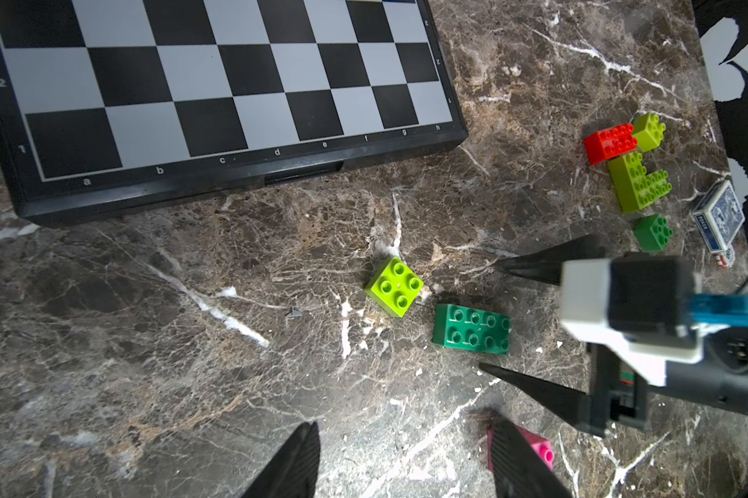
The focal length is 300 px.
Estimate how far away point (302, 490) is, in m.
0.08
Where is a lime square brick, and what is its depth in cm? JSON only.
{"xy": [394, 286], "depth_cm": 22.6}
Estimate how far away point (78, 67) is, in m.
0.16
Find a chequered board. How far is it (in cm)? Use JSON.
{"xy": [144, 83], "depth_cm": 16.9}
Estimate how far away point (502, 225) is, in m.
0.30
